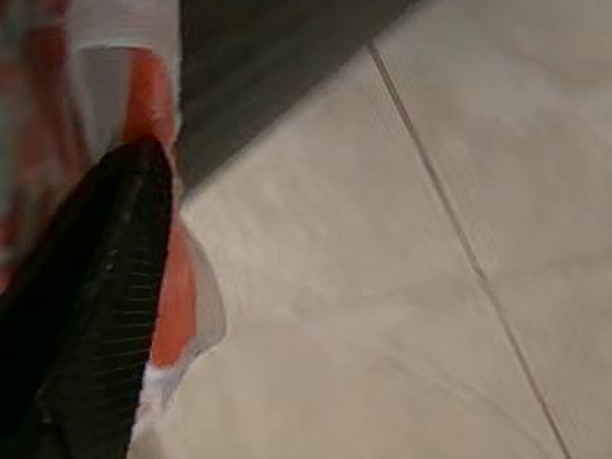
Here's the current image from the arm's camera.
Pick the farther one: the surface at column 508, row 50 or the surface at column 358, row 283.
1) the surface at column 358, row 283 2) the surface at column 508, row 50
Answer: 1)
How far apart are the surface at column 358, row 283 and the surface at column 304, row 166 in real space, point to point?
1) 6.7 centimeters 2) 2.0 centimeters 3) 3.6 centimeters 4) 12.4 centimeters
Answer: 1)
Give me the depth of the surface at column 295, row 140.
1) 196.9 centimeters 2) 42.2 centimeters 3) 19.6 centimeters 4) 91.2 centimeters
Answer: 2)
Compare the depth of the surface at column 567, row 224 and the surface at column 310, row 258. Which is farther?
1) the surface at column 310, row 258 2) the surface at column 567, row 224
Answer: 1)
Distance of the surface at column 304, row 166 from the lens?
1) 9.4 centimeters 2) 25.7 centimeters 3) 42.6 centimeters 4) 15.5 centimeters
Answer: 3)
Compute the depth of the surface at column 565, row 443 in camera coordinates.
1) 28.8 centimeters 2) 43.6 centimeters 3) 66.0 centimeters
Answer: 2)
